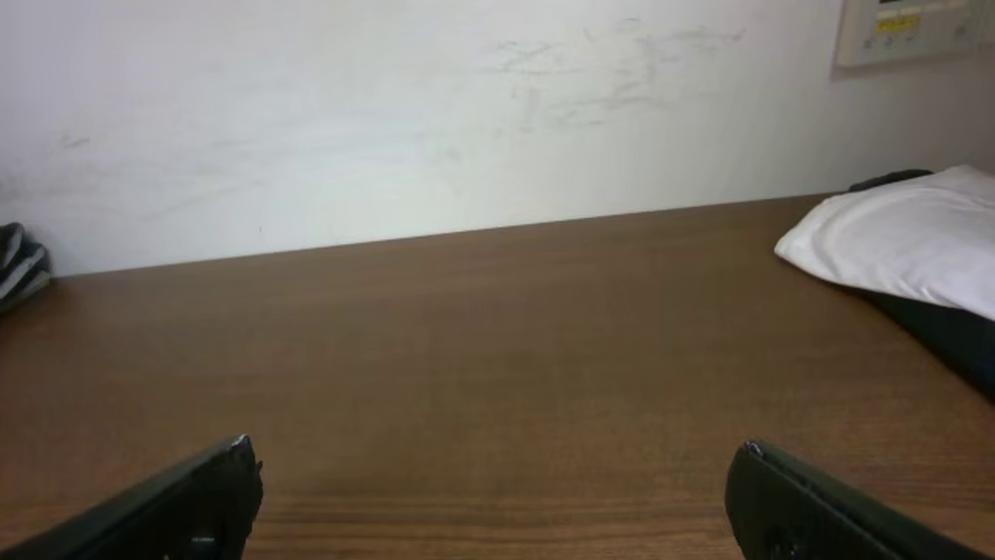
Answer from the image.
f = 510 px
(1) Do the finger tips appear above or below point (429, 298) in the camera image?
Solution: below
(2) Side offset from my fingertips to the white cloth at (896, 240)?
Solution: 32.1 centimetres to the right
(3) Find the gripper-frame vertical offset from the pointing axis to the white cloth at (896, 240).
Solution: 6.7 centimetres down
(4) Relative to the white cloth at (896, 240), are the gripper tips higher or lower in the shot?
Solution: lower
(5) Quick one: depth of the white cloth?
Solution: 40.0 centimetres
